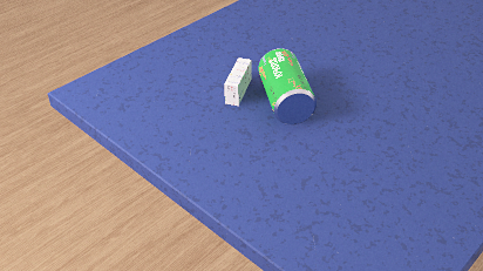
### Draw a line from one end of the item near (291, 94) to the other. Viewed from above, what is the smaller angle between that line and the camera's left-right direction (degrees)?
Approx. 80 degrees.

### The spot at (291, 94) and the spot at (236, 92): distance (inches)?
Approx. 4.0 inches.

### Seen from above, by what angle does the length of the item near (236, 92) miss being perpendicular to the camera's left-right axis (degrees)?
Approx. 17 degrees.

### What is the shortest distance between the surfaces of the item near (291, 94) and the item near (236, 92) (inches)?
Approx. 0.6 inches.

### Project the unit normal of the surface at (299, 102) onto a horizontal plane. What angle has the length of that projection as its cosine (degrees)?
Approx. 0 degrees.

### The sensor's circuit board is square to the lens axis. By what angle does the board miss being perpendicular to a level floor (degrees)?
Approx. 41 degrees.

